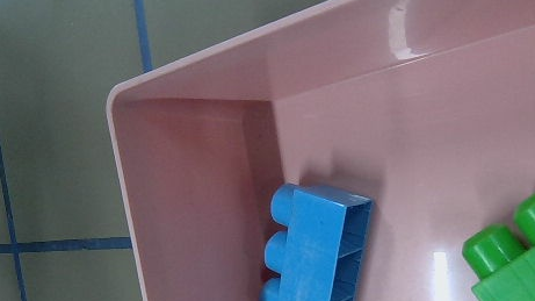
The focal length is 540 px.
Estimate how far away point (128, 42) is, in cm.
42.8
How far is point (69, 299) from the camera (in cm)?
52.6
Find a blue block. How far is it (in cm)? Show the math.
Pixel: (316, 255)
Endpoints: (265, 257), (358, 272)
Size in pixels = √((358 − 265)² + (272 − 257)²) = 94 px
Actual size ≈ 6.1 cm
Depth = focal length × actual size / size in pixels = 540 × 6.1 / 94 = 35.0 cm
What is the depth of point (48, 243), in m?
0.531
